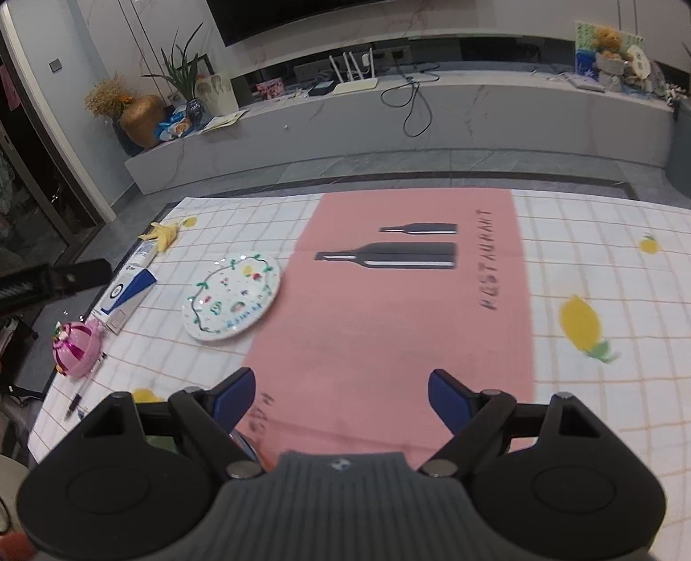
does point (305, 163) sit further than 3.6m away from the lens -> No.
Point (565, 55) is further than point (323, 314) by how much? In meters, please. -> 0.590
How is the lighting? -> Fairly even indoor light, slightly dim.
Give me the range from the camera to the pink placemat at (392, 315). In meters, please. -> 0.319
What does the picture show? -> A gripper is over a table with a white grid-patterned cloth, a pink mat printed with bottles, a decorated plate and a few small items, with a long ledge holding vases and a router behind it.
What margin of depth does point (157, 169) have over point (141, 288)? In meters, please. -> 1.292
